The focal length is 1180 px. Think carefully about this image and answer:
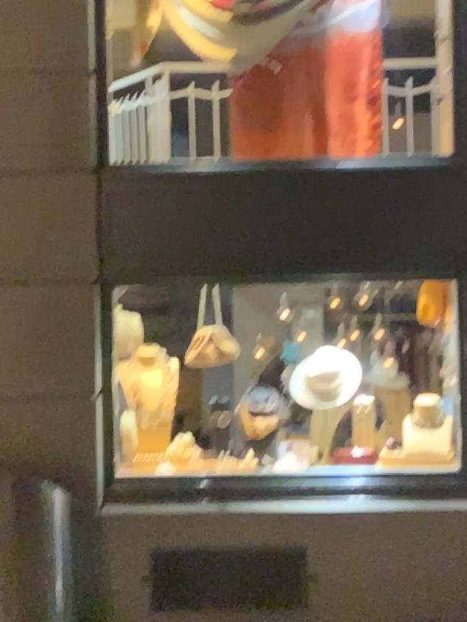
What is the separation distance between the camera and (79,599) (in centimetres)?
495

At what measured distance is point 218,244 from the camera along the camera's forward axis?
16.2 feet

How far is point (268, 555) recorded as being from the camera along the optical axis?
16.1 feet

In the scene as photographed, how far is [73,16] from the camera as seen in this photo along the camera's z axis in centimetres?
474

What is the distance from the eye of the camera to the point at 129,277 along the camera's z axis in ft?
16.3

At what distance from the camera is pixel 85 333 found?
486 centimetres

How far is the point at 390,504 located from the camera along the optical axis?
194 inches

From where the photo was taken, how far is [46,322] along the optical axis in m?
4.84

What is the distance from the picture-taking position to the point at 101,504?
492cm
